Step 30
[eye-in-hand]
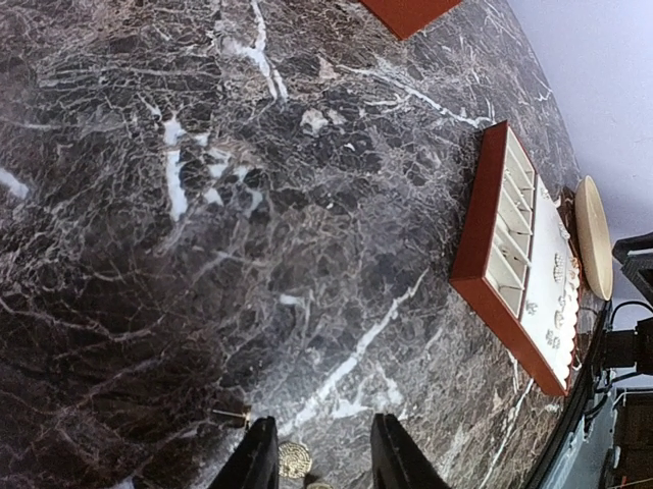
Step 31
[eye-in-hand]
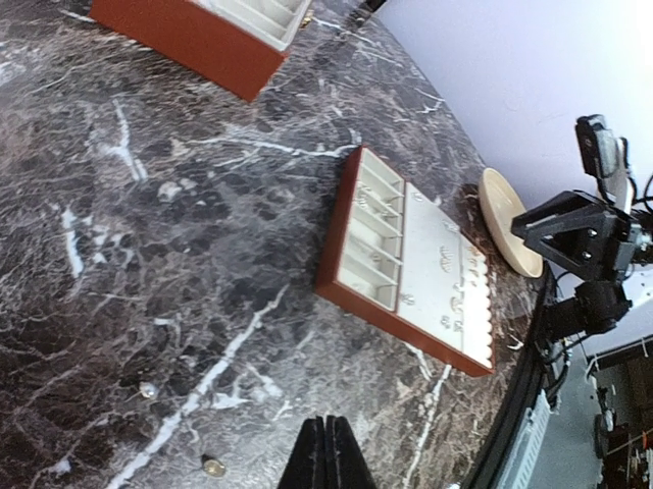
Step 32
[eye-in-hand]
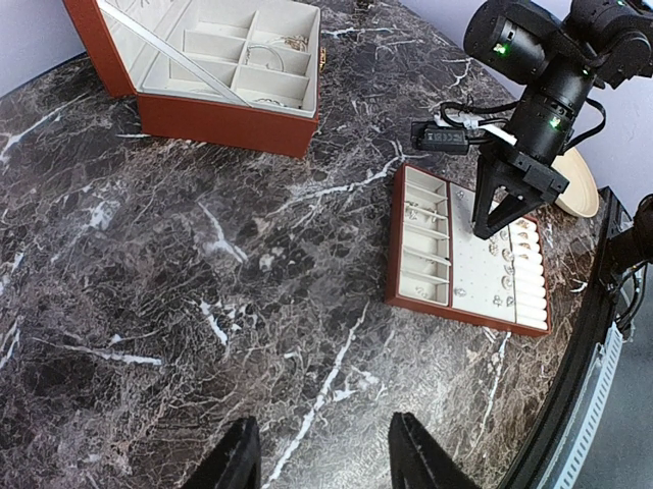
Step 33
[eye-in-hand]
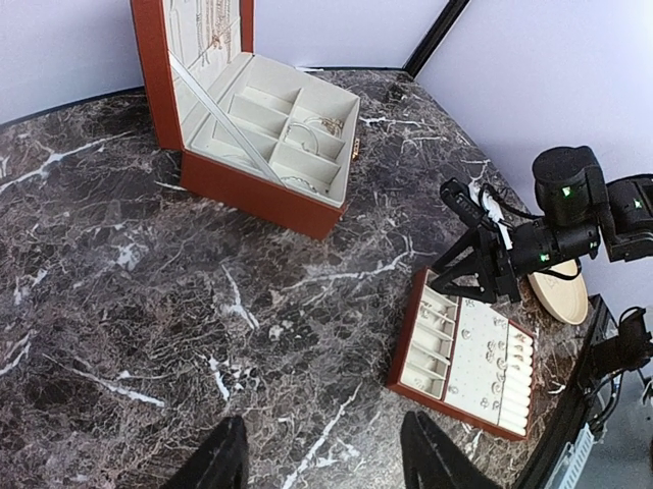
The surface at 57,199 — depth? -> About 29.4 centimeters.
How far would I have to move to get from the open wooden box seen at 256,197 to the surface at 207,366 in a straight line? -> About 17.3 centimeters.
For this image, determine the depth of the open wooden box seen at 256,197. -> About 35.3 centimeters.
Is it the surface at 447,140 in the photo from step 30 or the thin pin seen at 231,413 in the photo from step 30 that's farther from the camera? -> The surface at 447,140 in the photo from step 30.
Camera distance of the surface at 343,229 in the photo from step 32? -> About 33.7 centimeters.
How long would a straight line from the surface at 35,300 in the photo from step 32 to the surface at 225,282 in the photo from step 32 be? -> About 17.3 centimeters.
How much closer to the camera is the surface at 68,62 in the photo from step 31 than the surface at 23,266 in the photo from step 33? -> 6.2 centimeters.
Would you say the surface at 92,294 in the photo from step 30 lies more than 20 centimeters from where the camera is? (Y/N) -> N.
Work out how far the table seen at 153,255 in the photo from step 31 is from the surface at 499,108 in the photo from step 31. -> About 71.6 centimeters.
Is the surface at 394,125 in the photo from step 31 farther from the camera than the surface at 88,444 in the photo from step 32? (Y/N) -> Y.
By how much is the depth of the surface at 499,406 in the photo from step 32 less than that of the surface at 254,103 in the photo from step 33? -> 11.8 centimeters.
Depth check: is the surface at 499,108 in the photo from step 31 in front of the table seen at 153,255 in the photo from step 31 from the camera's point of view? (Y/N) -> N.
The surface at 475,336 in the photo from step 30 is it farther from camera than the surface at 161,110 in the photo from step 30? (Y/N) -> Y.
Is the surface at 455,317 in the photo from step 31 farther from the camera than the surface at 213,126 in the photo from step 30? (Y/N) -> Y.
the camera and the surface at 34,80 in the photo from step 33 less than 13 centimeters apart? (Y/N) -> N.
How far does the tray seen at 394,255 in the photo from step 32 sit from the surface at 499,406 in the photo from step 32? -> About 19.9 centimeters.
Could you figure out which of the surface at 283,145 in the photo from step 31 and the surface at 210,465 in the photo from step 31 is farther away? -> The surface at 283,145 in the photo from step 31.
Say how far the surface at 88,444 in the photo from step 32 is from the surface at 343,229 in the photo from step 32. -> About 29.6 centimeters.
